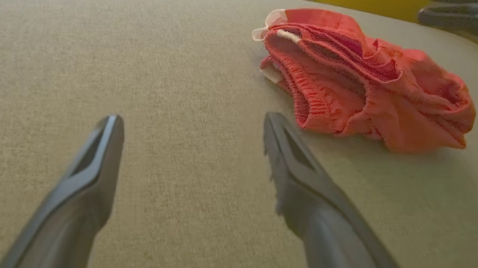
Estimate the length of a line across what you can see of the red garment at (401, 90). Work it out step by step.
Physical span ≈ 16.4 cm
Opposite edges: (267, 57), (474, 109)
Span in the image = sqrt((474 - 267)^2 + (109 - 57)^2) = 213 px
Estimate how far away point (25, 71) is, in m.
0.25
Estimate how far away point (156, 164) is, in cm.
22.5
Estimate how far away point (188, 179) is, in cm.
22.4
